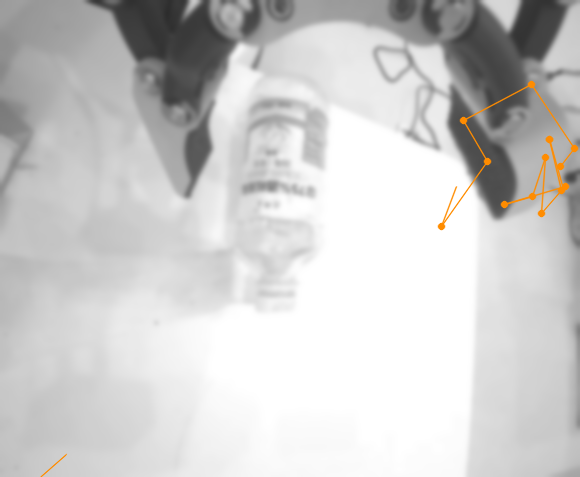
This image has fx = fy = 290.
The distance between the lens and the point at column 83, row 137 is 225 millimetres.
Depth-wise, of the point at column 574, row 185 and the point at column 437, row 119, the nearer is the point at column 437, row 119.
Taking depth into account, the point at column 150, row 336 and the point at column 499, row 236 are 1355 millimetres apart.
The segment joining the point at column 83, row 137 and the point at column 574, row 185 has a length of 2086 millimetres.
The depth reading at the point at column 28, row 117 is 215 millimetres.
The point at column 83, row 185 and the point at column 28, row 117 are 64 millimetres apart.
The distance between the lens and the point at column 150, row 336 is 227 millimetres.
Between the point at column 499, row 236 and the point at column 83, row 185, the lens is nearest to the point at column 83, row 185.
